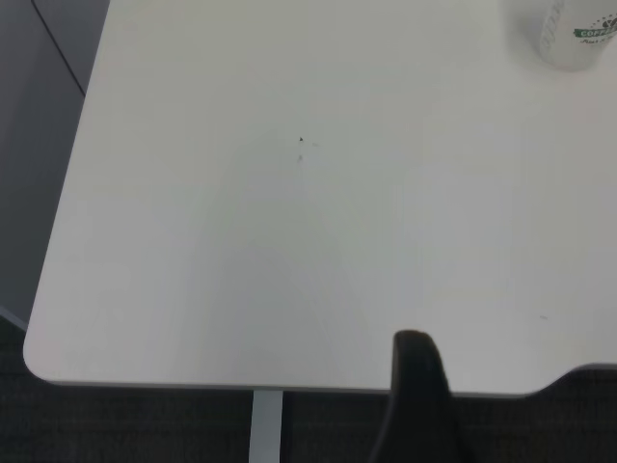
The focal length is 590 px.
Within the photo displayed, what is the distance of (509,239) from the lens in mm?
508

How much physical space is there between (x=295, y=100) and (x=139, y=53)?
17.5 cm

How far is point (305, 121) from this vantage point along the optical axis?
57.0cm

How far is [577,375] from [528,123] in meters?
0.83

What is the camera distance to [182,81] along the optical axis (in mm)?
596

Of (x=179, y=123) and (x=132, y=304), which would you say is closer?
(x=132, y=304)

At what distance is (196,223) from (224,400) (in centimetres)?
78.7

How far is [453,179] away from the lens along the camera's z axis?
1.758 ft

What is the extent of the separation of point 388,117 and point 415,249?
14.2 centimetres

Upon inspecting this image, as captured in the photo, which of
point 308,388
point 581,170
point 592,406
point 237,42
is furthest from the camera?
point 592,406

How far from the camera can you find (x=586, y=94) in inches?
22.55

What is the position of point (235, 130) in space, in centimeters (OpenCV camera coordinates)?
(-7.6, -10.4, 56.7)

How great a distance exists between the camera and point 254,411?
1.20 meters

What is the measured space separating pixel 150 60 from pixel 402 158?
0.916 feet

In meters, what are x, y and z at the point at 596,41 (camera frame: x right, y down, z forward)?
(0.259, -0.181, 0.549)

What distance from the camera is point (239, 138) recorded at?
56.4 cm

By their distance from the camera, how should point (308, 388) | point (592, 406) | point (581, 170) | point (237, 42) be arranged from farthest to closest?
point (592, 406) > point (237, 42) > point (581, 170) > point (308, 388)

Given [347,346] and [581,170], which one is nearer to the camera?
[347,346]

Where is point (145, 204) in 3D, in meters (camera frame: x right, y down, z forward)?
(-0.153, -0.030, 0.535)

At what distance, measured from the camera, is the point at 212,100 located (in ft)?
1.92

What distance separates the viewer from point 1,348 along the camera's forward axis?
1300mm

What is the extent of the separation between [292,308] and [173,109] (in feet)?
0.79
